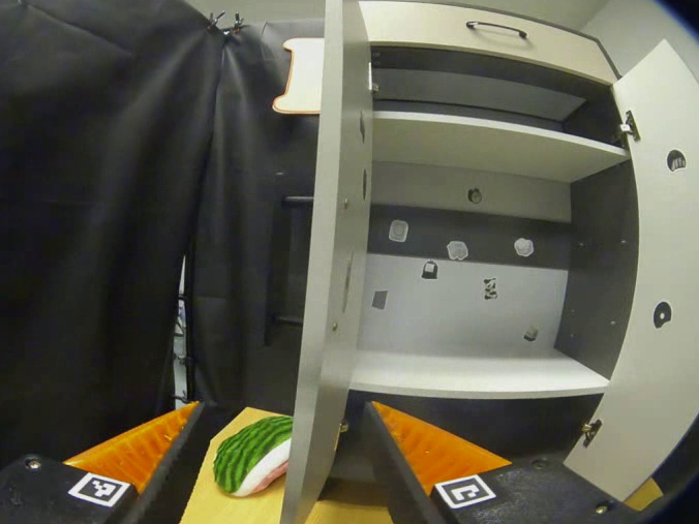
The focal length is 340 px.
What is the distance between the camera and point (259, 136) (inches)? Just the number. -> 30.9
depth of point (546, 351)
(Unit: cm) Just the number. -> 62.2
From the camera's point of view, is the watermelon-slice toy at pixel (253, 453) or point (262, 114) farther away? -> point (262, 114)
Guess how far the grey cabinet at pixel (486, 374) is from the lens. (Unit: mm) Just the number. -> 490
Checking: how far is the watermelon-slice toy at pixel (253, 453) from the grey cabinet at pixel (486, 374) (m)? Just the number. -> 0.431
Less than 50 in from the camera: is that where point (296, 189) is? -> Yes.
